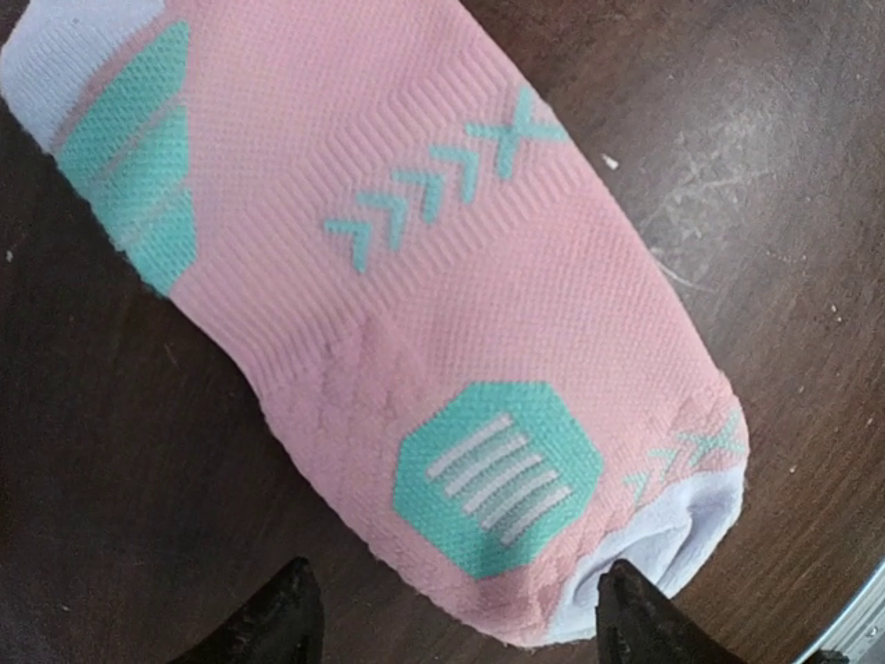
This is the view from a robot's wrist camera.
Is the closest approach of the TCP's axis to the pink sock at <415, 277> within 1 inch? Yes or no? No
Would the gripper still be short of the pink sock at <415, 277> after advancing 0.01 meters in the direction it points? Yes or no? Yes
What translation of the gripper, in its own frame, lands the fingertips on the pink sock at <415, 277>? Left by 0.009 meters; up by 0.062 meters; forward by 0.024 meters
